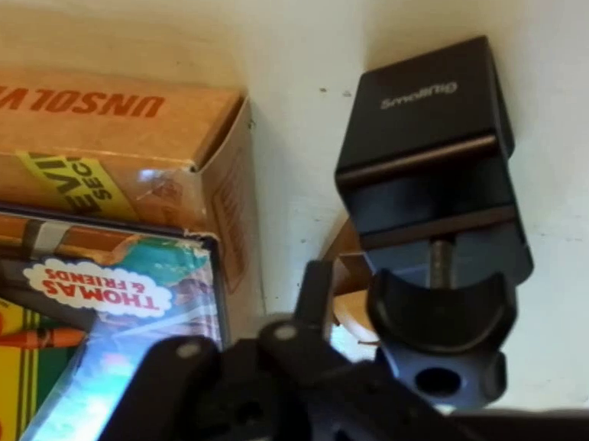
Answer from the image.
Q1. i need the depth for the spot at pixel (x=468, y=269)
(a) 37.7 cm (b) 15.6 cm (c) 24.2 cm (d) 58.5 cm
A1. b

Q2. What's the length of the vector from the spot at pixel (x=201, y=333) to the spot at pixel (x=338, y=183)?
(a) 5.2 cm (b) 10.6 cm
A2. b

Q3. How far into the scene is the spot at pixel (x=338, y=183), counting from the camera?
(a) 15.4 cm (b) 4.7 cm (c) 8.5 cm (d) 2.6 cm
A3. a

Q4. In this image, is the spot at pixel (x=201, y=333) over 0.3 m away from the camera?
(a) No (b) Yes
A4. a

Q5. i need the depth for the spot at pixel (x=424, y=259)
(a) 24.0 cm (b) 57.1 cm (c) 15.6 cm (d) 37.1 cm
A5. c

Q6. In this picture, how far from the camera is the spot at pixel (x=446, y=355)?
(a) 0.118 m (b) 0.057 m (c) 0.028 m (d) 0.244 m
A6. a

